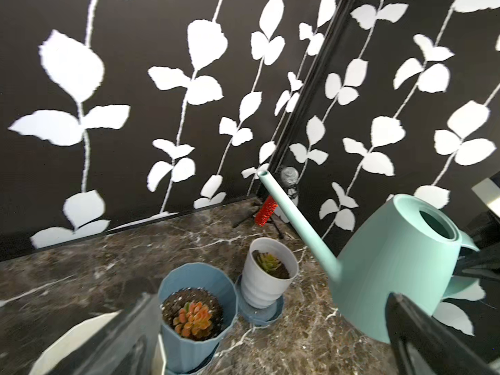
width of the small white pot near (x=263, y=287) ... 11.0 centimetres.
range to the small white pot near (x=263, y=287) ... 51.7 centimetres.
